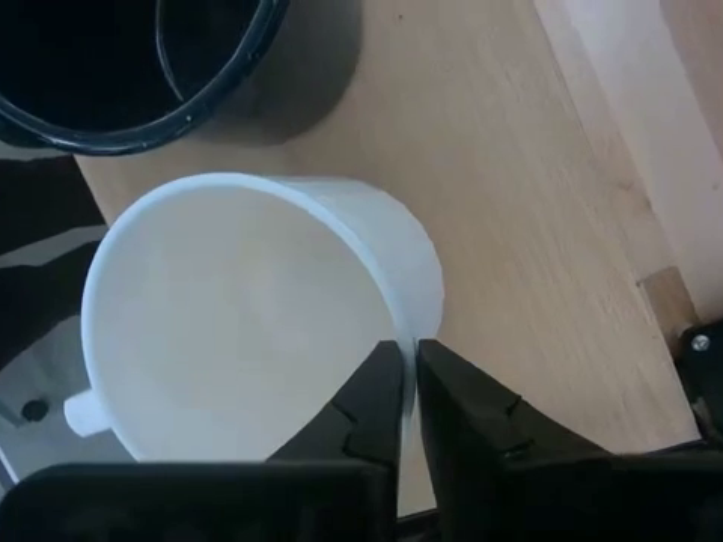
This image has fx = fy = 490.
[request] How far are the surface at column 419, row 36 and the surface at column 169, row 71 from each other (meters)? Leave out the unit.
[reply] 0.101
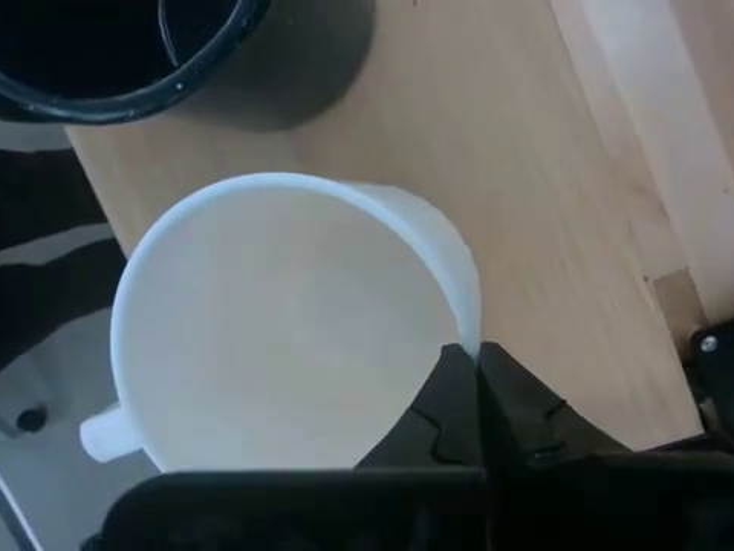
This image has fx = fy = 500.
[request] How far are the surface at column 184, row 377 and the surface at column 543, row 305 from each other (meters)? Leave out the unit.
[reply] 0.127
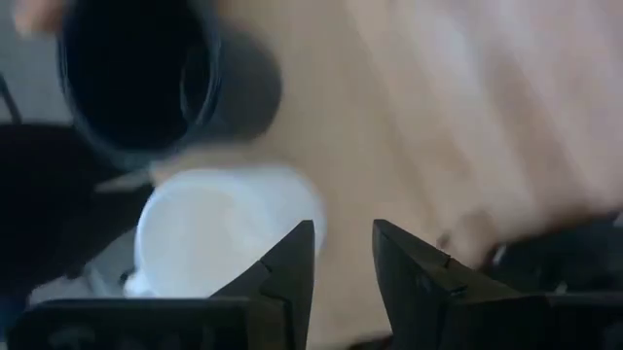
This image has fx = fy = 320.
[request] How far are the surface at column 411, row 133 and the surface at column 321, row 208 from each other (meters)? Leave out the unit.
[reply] 0.137
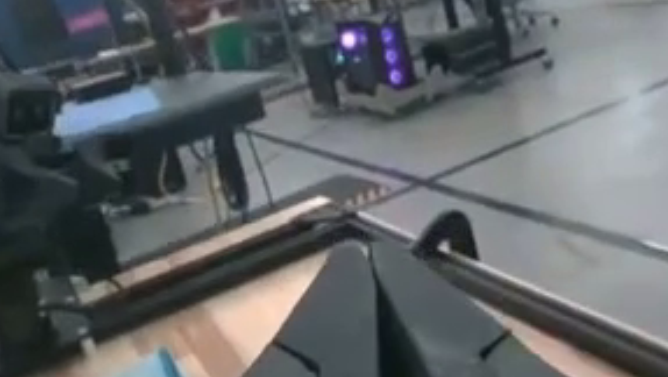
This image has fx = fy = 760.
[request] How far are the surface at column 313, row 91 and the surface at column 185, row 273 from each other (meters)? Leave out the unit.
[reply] 4.810
